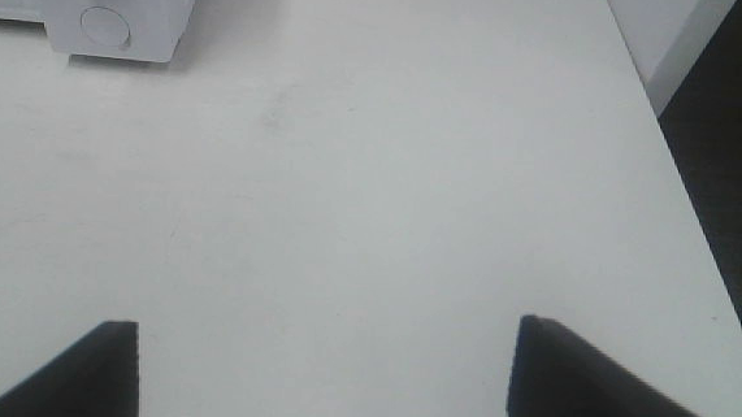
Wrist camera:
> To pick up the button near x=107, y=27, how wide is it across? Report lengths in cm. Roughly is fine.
roughly 4cm
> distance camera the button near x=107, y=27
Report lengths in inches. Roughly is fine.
roughly 19in
